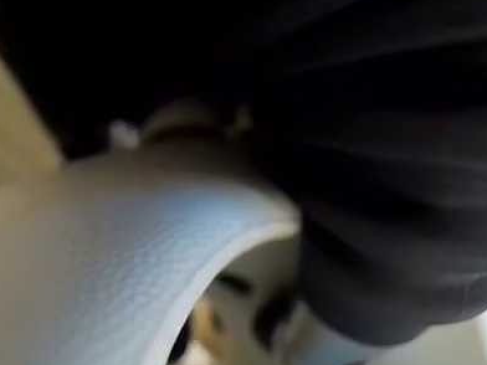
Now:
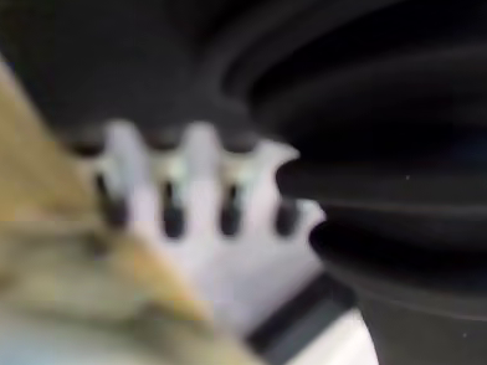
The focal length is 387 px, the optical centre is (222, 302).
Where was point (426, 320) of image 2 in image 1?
on the gripper
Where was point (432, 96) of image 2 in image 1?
on the gripper
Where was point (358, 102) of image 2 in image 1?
on the gripper
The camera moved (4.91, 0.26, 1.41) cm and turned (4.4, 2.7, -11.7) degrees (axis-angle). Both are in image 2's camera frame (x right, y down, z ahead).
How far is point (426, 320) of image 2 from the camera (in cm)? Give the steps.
Same point in image 1: it moves with the camera, so can't triangulate
Depth by eye ≈ 8.0 cm
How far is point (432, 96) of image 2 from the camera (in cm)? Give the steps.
Same point in image 1: it moves with the camera, so can't triangulate
Depth by eye ≈ 5.7 cm
